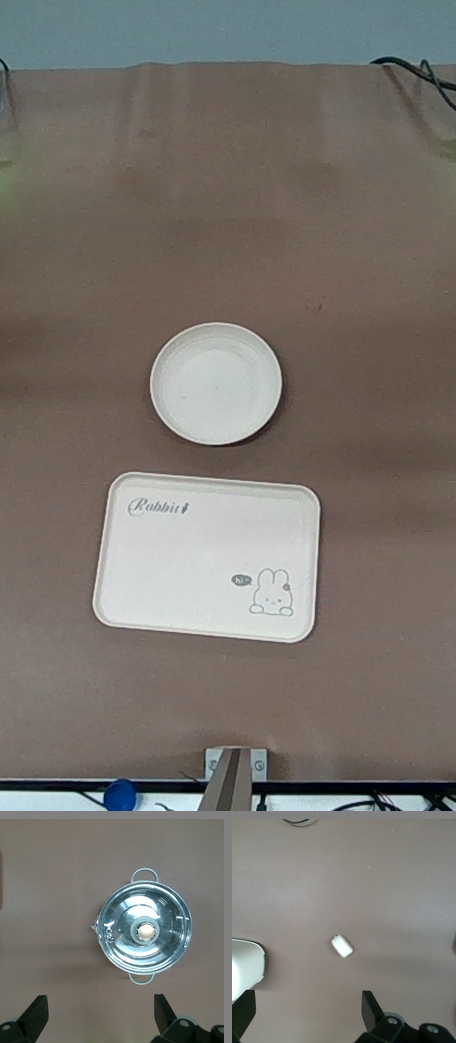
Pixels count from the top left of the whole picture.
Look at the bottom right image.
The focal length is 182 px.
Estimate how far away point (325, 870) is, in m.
0.527
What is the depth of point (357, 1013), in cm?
56.4
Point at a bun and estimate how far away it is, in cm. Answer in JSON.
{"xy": [342, 946], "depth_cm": 52.3}
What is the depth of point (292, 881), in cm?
54.1
